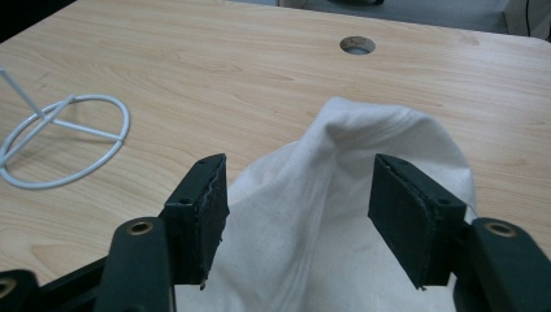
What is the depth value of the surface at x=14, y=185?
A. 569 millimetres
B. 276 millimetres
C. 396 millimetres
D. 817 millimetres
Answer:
B.
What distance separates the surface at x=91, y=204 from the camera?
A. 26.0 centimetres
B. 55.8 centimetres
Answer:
A.
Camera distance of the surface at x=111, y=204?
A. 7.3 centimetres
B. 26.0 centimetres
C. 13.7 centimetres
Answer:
B.
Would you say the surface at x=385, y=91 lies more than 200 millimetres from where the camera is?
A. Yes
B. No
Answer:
A.
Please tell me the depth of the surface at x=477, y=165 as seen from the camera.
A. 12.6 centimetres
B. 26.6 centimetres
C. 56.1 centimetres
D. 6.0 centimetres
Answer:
B.
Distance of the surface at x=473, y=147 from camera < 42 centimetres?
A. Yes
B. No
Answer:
A.
